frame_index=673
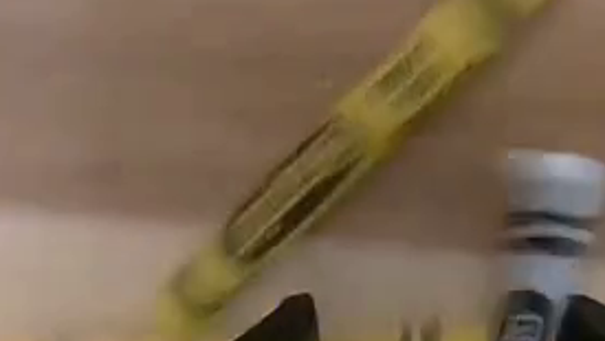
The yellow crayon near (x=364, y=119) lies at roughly 9.4 centimeters from the camera.
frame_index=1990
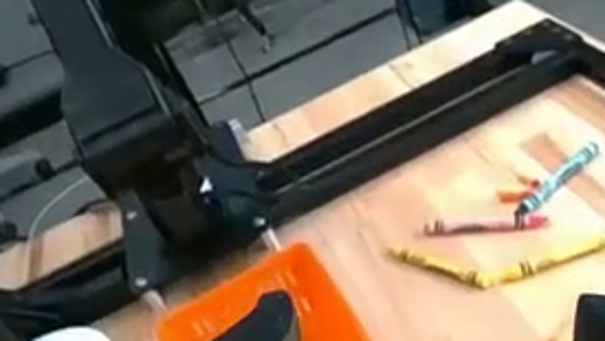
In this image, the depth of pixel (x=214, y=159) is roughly 63.5 centimeters.
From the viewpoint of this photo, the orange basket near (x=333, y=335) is 46.6 centimeters away.
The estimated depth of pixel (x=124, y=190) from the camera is 54.7 centimeters.
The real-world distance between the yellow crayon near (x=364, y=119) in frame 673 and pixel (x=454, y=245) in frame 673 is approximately 2.6 centimeters.
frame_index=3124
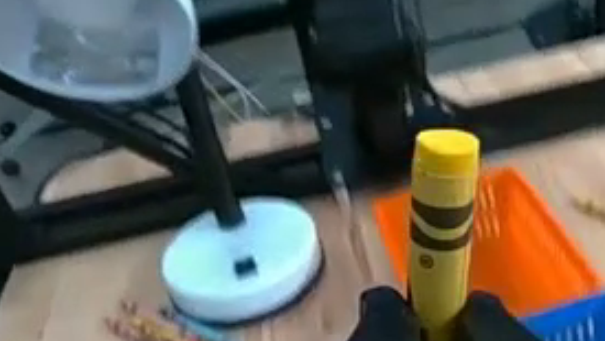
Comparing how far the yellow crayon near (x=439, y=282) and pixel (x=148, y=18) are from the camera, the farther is pixel (x=148, y=18).
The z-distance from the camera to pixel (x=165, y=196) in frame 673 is 10.8 centimeters.
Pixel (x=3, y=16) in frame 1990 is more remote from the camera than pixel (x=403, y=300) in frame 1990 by 74.4 centimeters.
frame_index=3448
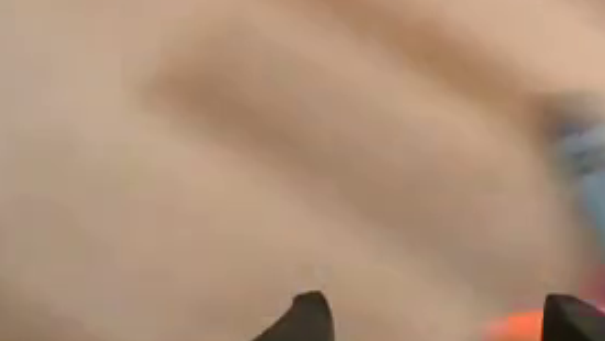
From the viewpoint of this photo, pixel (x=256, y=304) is 18.9 centimeters away.
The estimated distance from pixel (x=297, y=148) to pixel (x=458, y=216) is 4.7 centimeters.
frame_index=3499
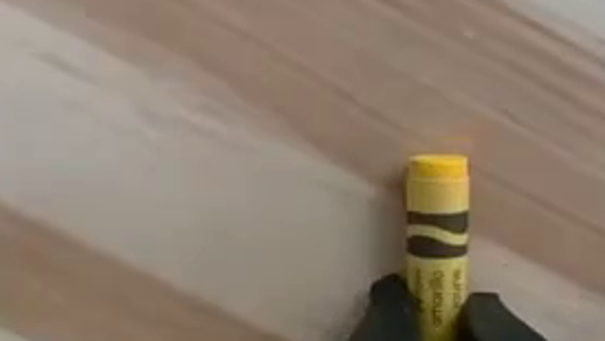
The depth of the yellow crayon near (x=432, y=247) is 9.1 centimeters.
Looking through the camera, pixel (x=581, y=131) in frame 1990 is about 55.7 centimeters away.
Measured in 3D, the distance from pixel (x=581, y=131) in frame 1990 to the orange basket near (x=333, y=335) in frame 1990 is 26.4 centimeters.
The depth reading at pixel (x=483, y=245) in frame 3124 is 53.8 centimeters.
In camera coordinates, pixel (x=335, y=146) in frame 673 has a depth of 9.7 centimeters.
